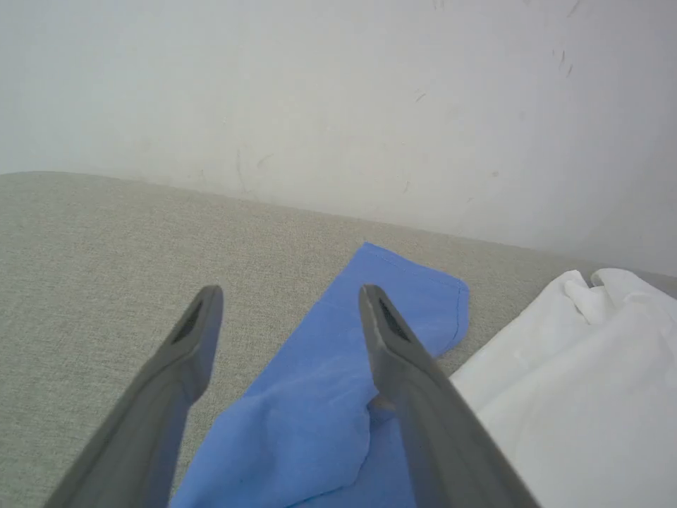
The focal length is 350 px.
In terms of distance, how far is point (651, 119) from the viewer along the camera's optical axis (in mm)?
510

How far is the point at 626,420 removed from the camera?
0.237m

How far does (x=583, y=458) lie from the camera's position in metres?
0.210

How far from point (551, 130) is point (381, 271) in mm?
384

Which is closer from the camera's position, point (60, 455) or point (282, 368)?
point (60, 455)

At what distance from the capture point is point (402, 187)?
563 millimetres

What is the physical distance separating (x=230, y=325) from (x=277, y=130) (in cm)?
35.1

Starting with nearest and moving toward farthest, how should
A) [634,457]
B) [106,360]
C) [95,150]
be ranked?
[106,360] < [634,457] < [95,150]

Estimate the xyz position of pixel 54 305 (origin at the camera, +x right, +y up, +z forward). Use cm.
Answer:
(-19.1, -3.5, 21.5)

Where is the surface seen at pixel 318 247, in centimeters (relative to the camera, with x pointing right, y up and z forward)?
(-2.0, 0.6, 33.8)

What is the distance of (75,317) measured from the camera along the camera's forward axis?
21.1cm

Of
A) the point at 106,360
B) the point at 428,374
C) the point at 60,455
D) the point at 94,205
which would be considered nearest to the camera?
the point at 428,374

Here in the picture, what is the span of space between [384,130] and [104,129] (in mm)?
416

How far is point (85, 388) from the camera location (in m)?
0.178

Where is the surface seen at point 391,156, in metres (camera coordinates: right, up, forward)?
(0.078, 0.147, 0.530)

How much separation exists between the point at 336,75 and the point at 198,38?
0.603 feet

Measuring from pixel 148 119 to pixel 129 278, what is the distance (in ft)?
1.101

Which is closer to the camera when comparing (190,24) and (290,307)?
(290,307)

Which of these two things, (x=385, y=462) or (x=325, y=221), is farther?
(x=325, y=221)

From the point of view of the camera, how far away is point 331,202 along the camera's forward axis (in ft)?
1.890

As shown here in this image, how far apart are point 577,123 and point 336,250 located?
421 mm

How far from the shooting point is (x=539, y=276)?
39.4 cm

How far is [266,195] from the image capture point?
56.2cm
